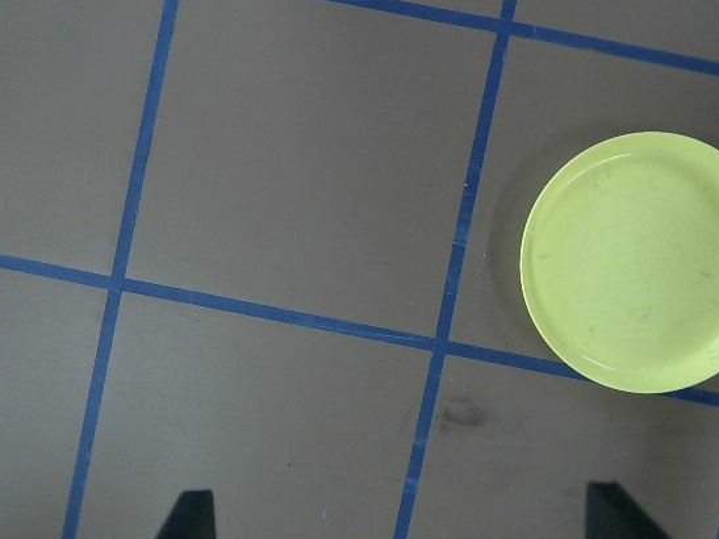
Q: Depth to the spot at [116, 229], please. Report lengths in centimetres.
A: 44.6
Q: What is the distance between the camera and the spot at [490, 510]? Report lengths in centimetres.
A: 45.4
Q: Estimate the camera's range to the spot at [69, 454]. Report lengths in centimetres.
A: 45.0
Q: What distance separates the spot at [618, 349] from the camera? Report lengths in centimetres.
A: 44.8
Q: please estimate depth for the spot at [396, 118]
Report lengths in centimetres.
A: 44.6
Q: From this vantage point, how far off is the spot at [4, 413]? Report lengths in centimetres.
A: 44.9
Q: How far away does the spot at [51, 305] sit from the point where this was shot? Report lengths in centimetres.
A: 44.7
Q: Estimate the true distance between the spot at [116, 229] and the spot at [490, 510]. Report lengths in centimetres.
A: 34.8
